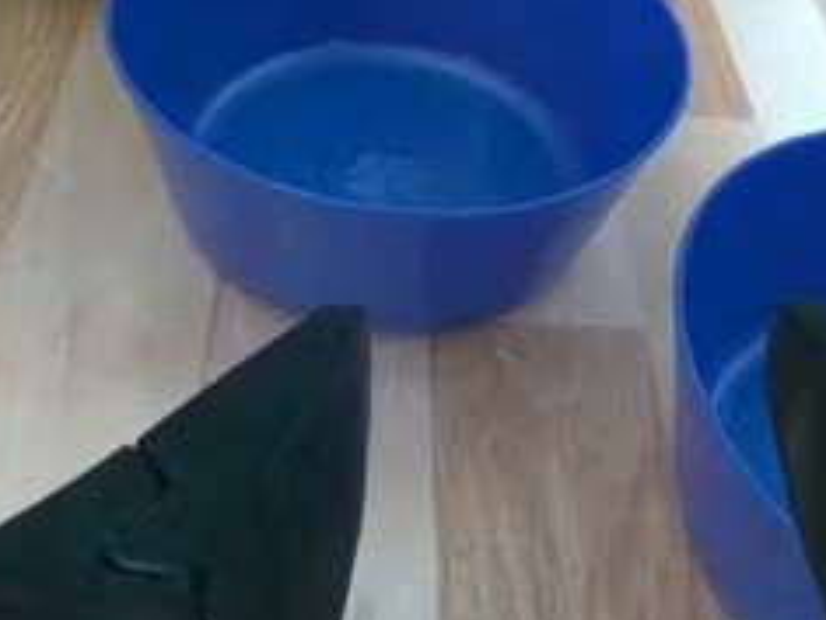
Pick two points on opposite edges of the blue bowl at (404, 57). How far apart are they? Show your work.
Actual span ≈ 11.9 cm
Edges: (111, 40), (645, 154)
Span in pixels = √((645 − 111)² + (154 − 40)²) = 546 px
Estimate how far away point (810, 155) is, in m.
0.23
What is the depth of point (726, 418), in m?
0.23
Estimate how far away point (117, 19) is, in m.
0.23
